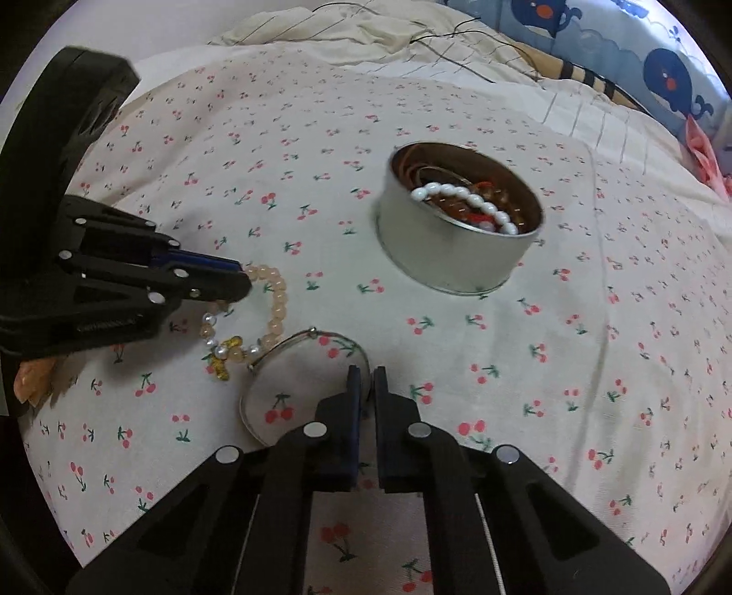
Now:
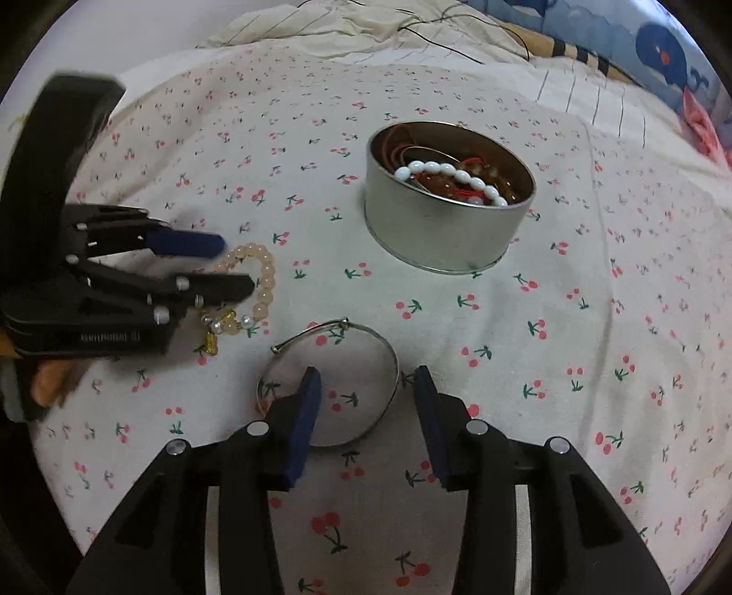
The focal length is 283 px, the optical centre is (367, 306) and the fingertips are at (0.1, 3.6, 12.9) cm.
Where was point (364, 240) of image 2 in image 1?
[377, 257]
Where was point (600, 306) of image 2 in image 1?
[596, 332]
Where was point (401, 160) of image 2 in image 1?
[417, 180]
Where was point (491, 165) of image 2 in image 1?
[501, 190]
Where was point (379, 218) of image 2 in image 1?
[392, 236]
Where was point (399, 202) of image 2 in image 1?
[412, 221]
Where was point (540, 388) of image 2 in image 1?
[539, 408]
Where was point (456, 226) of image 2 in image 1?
[465, 249]
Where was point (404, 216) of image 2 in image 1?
[417, 236]
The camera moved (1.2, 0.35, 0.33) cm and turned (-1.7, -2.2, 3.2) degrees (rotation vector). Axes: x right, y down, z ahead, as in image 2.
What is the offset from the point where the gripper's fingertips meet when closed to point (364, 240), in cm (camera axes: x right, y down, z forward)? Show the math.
Match in image 1: (377, 257)
Lens distortion: small
Corrected for the turn = (377, 257) rotated by (1.7, 2.2, -3.2) degrees = (385, 247)
Disparity in x = 385 − 364 = 21 px
Pixels from centre = 385 − 367 = 18 px
Depth = (focal length × move right − pixels from centre × move ahead) ÷ disparity = (283 × 1.2 − 18 × 0.33) ÷ 21 = (339.6 − 5.94) ÷ 21 = 333.66 ÷ 21 = 15.9 cm
Right of the camera = (x − centre x) × depth ÷ focal length = (364 − 367) × 15.9 ÷ 283 = -0.2 cm
Down from the camera = (y − centre y) × depth ÷ focal length = (240 − 306) × 15.9 ÷ 283 = -3.7 cm
From the fingertips = (right, down, depth) − fingertips = (-0.2, -3.7, 15.9) − (0.1, 3.6, 12.9) = (-0.3, -7.3, 3.0) cm
Would closing now pinch that exact spot? no
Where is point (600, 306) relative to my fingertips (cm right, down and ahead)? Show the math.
Match in image 1: (596, 332)
Lens distortion: too large to triangulate
Depth by eye ≈ 11.9 cm
Right of the camera ≈ 13.2 cm
Down from the camera ≈ 0.0 cm
From the fingertips = (right, down, depth) − fingertips = (13.2, 0.0, 11.9) − (0.1, 3.6, 12.9) = (13.1, -3.6, -1.0) cm
Would closing now pinch that exact spot? no
